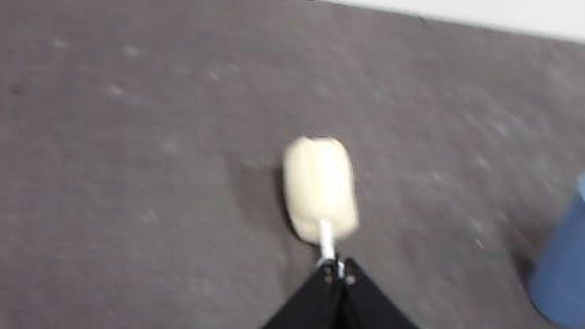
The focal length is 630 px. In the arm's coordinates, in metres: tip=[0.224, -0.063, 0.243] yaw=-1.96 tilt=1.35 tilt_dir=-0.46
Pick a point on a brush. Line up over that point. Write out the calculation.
Brush: pixel (322, 188)
Going straight down, the gripper lands: below the image
Gap right in the image ≈ 0.042 m
Gap up in the image ≈ 0.271 m
Image right, in the arm's axes = (cos(yaw), sin(yaw)) = (cos(-1.96), sin(-1.96)) = (-0.379, -0.925)
Image up, in the arm's axes = (-sin(yaw), cos(yaw)) = (0.925, -0.379)
Move = gap right × image right + gap up × image up = 0.042 × (-0.379, -0.925) + 0.271 × (0.925, -0.379) = (0.235, -0.142) m
Target = tip + move = (0.224, -0.063) + (0.235, -0.142) = (0.459, -0.205) m
Length of the move = √(0.235² + (-0.142)²) = 0.275 m
Lined up before moving (within 0.02 m)? 0.275 ≥ 0.02, so no
